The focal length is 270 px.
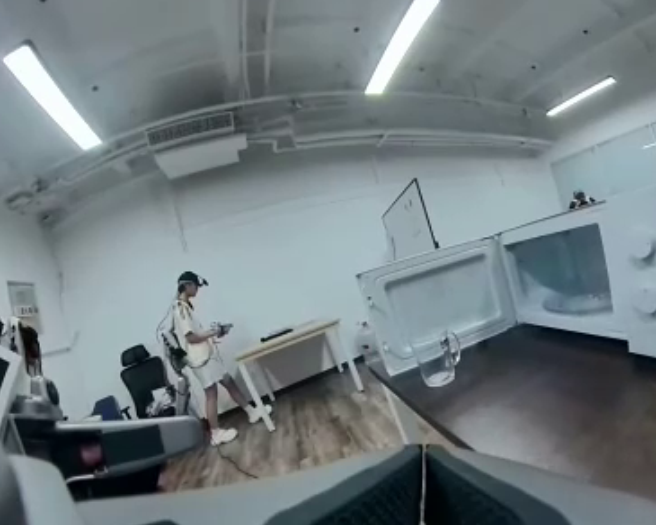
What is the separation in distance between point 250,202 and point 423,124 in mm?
2624

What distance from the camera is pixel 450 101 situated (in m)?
3.79

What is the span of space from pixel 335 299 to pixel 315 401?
133.3 cm

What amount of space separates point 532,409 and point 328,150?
4.10 meters

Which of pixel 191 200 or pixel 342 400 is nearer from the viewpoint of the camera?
pixel 342 400

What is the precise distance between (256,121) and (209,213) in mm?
1221

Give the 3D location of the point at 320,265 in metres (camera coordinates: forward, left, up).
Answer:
(3.618, 0.095, -0.033)

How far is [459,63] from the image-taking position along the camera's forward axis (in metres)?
3.40

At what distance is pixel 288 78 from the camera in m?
3.20

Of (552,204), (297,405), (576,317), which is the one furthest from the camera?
(552,204)

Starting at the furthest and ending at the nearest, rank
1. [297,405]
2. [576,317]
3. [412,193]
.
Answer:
[297,405] → [412,193] → [576,317]

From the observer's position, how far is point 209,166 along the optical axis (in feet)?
11.30

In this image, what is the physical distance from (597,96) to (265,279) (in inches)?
240.80

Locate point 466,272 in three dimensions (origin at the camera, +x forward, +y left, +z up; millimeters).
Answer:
(589, -324, -16)

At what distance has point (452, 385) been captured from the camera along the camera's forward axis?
1.384 ft

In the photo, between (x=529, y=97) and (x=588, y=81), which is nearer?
(x=588, y=81)

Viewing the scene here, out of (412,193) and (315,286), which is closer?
(412,193)

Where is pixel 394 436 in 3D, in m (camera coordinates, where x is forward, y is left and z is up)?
(1.490, -0.367, -1.110)

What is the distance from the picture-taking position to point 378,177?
3961 mm

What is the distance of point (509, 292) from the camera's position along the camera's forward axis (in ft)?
1.86

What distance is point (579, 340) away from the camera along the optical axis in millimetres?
348

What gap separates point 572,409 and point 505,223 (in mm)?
4798

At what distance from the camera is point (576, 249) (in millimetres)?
392
